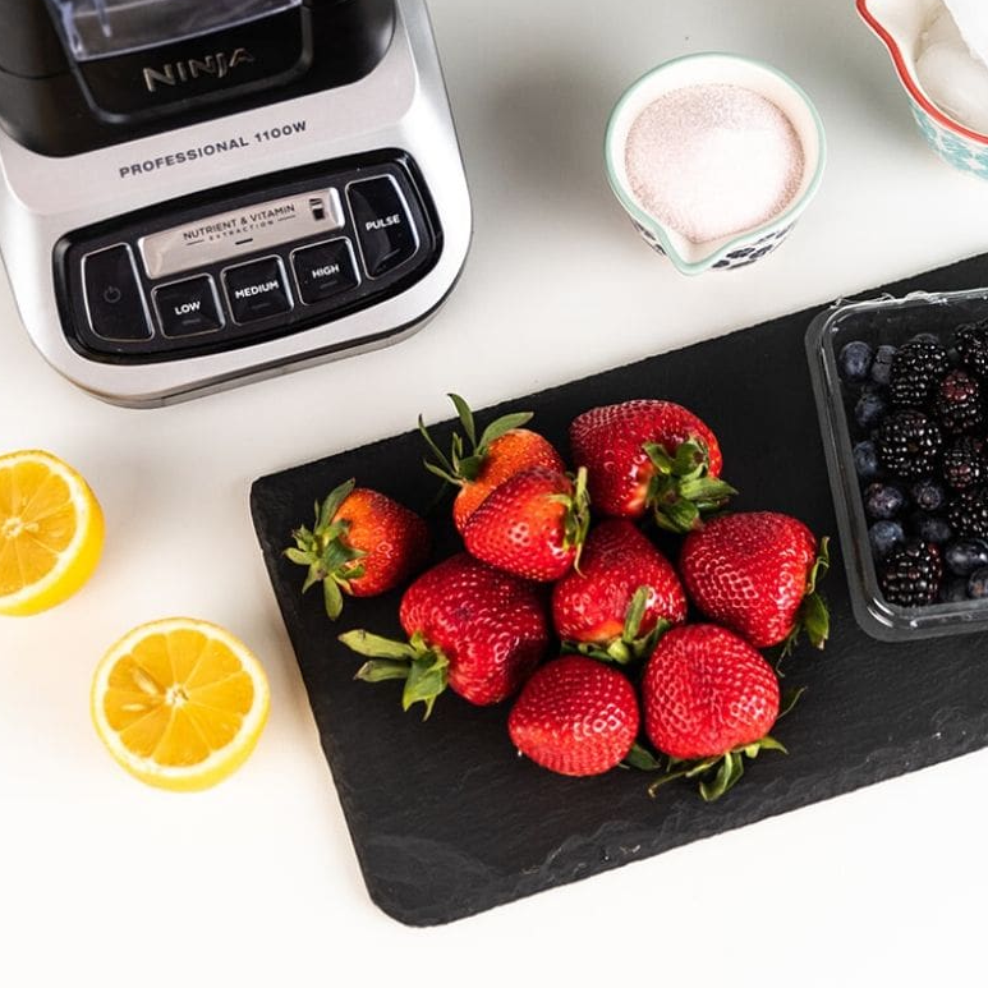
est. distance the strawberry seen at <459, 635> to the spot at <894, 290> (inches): 9
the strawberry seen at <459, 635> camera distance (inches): 35
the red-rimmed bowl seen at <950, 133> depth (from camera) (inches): 38
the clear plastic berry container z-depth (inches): 37
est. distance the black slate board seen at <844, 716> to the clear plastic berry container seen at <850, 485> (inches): 3
